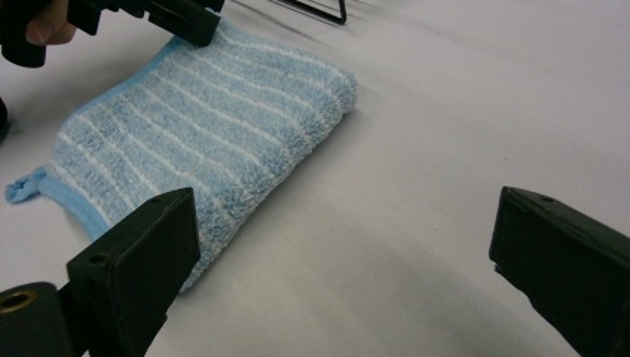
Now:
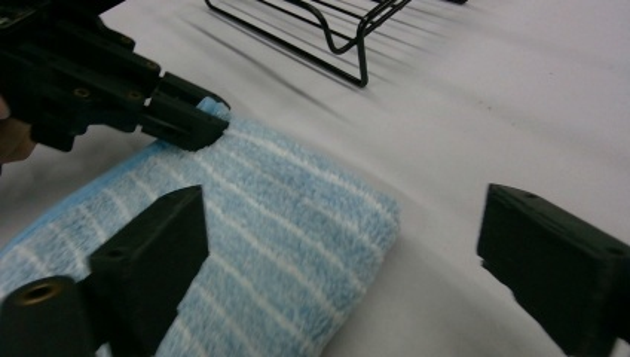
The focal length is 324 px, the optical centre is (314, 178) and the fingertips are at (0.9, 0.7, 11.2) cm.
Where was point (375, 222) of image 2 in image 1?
[336, 83]
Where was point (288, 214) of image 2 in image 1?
[277, 85]
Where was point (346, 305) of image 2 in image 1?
[314, 132]
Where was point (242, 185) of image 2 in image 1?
[244, 75]
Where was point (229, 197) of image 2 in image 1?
[234, 82]
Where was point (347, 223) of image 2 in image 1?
[317, 83]
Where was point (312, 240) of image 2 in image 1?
[292, 96]
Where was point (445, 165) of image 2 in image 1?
[399, 69]
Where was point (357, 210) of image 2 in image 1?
[324, 76]
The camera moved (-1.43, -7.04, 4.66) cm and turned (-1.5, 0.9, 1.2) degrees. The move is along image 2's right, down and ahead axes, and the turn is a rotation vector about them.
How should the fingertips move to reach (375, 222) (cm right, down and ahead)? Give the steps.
Match in image 1: (336, 83)
Lens distortion: small
With the camera's turn undone = (336, 83) rotated by (1.5, -0.9, -1.2) degrees = (329, 73)
Shift in y = 73 - 222 = -149 px
Pixels from centre = 73 - 178 = -105 px
Depth = (focal length * move down - pixels from centre * move ahead) / shift = (324 * (-7.04) - (-105) * 4.66) / (-149) = (-2280.96 - (-489.3)) / (-149) = -1791.66 / (-149) = 12.0 cm
Right of the camera = (x - centre x) * depth / focal length = (375 - 314) * 12.0 / 324 = 2.3 cm
Down from the camera = (y - centre y) * depth / focal length = (222 - 178) * 12.0 / 324 = 1.6 cm
Offset = (right, down, depth) - fingertips = (2.3, 1.6, 12.0) - (0.9, 0.7, 11.2) = (1.4, 0.9, 0.8) cm
If I closed now, would that point be between the fingertips? maybe
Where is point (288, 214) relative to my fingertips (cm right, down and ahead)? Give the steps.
Match in image 1: (277, 85)
Lens distortion: small
With the camera's turn undone = (277, 85) rotated by (1.5, -0.9, -1.2) degrees = (269, 76)
Shift in y = 76 - 214 = -138 px
Pixels from centre = 76 - 178 = -102 px
Depth = (focal length * move down - pixels from centre * move ahead) / shift = (324 * (-7.04) - (-102) * 4.66) / (-138) = (-2280.96 - (-475.32)) / (-138) = -1805.64 / (-138) = 13.1 cm
Right of the camera = (x - centre x) * depth / focal length = (288 - 314) * 13.1 / 324 = -1.1 cm
Down from the camera = (y - centre y) * depth / focal length = (214 - 178) * 13.1 / 324 = 1.5 cm
Offset = (right, down, depth) - fingertips = (-1.1, 1.5, 13.1) - (0.9, 0.7, 11.2) = (-2.0, 0.8, 1.9) cm
If I closed now, would that point be between the fingertips? maybe
